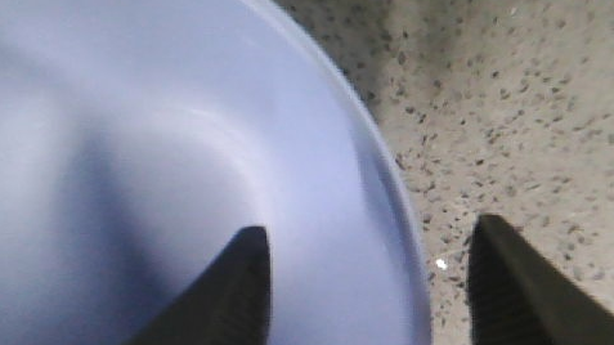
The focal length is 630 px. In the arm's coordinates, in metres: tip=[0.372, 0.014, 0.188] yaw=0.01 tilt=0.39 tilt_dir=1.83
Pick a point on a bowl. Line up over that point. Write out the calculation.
Bowl: at (149, 188)
Spot straight below the gripper: (377, 264)
Offset right in the picture ≈ -0.067 m
Offset up in the picture ≈ 0.010 m
Picture right, in the arm's axes = (cos(yaw), sin(yaw)) = (cos(0.01), sin(0.01)) = (1.000, 0.010)
Picture up, in the arm's axes = (-sin(yaw), cos(yaw)) = (-0.010, 1.000)
Move = offset right × picture right + offset up × picture up = -0.067 × (1.000, 0.010) + 0.010 × (-0.010, 1.000) = (-0.067, 0.009) m
New position = tip + move = (0.372, 0.014) + (-0.067, 0.009) = (0.305, 0.023) m
Length of the move = √((-0.067)² + 0.009²) = 0.068 m
Lined up before the move (within 0.02 m)? 0.068 ≥ 0.02, so no
